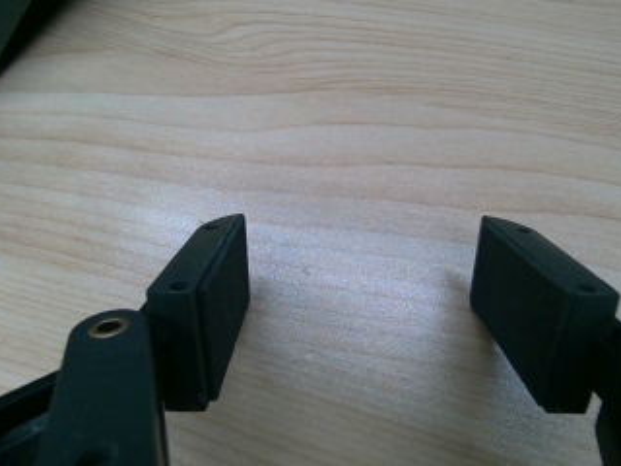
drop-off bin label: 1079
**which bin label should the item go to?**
bin 1079

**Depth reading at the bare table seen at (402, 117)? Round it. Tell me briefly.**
About 0.14 m from the camera.

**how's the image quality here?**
it's a bit soft and grainy, with a pale glare on the surface between the fingers.

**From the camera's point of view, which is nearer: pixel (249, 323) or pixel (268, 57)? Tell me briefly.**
Pixel (249, 323) is nearer the lens.

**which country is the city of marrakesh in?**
morocco

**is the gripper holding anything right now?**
no, it's empty

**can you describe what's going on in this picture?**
a black two-finger gripper is open over a light wood-grain surface. there's nothing between the fingers, and a bit of something dark shows in the top left corner.

